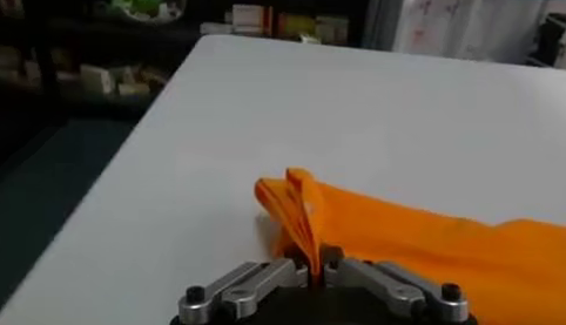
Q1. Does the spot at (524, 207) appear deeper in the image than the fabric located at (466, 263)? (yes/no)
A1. yes

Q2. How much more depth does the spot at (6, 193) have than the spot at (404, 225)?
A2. approx. 113.8 centimeters

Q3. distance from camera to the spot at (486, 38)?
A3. approx. 181.6 centimeters

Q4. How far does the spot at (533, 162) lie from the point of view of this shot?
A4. approx. 38.5 centimeters

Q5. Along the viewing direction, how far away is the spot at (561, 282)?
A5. approx. 26.4 centimeters

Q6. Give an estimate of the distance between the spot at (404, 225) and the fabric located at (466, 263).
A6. approx. 4.9 centimeters

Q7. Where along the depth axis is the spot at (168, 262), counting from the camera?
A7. approx. 24.8 centimeters

